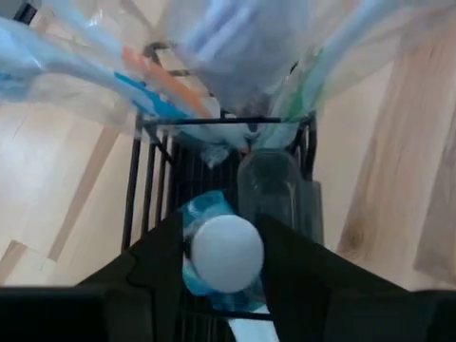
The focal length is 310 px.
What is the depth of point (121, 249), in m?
0.220
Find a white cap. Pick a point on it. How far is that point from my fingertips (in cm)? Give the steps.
Where the fingertips would meet: at (220, 224), depth ≈ 10.9 cm
White cap: at (226, 250), depth ≈ 8.8 cm
Ahead = object depth - fingertip depth = 8.8 - 10.9 = -2.1 cm
Right of the fingertips ≈ 0.0 cm
Down from the fingertips ≈ 0.4 cm
Straight-line distance = √(ahead² + right² + down²) = √((-2.1)² + 0.0² + 0.4²) = 2.1 cm
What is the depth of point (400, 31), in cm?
22.9
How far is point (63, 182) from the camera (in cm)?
24.4
